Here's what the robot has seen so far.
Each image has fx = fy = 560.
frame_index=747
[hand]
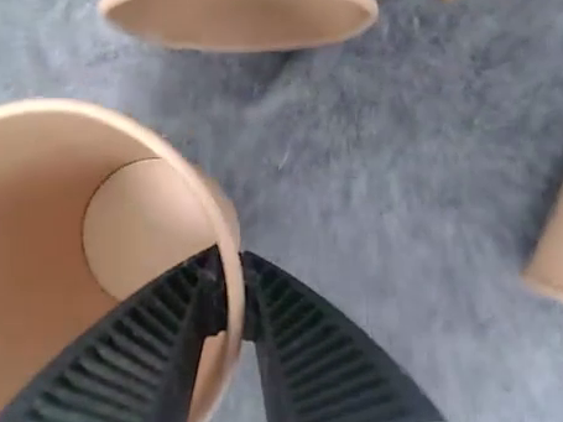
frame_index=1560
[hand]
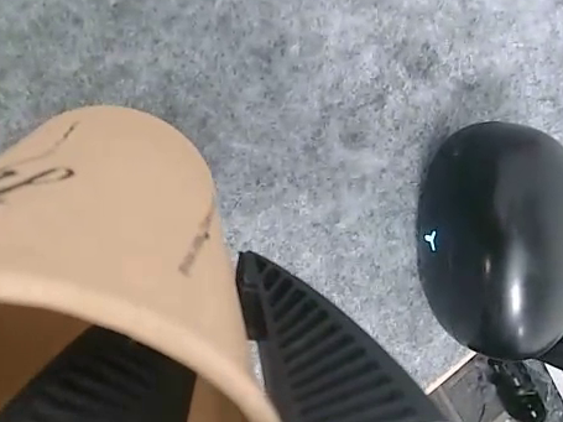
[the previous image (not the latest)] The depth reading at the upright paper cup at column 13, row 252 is 163 mm.
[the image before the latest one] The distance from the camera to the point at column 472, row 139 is 207 mm.
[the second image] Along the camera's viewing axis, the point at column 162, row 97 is 157 mm out.
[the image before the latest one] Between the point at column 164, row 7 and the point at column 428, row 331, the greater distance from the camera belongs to the point at column 428, row 331.
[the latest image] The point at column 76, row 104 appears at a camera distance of 149 mm.
